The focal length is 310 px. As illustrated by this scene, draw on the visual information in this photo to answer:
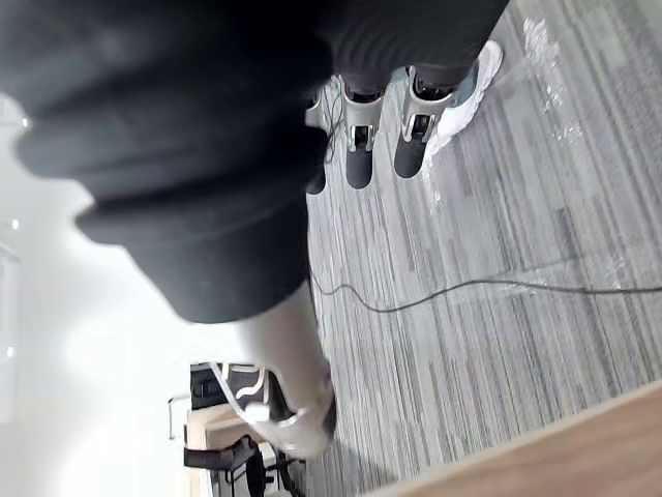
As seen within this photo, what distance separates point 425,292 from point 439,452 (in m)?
0.531

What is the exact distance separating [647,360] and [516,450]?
0.561 metres

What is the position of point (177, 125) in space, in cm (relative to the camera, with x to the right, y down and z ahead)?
(-2.1, -1.9, 4.5)

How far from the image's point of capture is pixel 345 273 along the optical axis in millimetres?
1645

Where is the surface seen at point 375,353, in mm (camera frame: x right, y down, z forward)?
(240, 414, 1387)

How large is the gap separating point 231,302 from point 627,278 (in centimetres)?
77.8

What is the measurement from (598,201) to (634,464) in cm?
55.8

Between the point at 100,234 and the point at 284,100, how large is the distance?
38mm

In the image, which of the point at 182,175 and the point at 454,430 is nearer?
the point at 182,175

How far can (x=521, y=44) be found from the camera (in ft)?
2.467

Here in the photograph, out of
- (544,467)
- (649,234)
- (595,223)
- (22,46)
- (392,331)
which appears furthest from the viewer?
(392,331)

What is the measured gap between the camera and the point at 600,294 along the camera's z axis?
617 millimetres

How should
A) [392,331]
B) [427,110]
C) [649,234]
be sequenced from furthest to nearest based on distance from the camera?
[392,331] → [649,234] → [427,110]

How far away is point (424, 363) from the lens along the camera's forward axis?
1.093 meters

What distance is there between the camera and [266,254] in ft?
0.203

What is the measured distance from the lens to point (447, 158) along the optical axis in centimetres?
98.5

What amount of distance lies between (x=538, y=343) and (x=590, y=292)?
0.169 meters

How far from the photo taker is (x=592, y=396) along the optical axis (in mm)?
634

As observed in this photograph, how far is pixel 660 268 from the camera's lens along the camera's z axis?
530 millimetres

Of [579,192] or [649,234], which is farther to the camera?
[579,192]

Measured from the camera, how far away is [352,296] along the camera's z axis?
5.199ft

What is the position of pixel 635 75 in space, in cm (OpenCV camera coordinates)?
(56.7, -33.4, 54.7)

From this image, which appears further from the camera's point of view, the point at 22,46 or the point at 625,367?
the point at 625,367
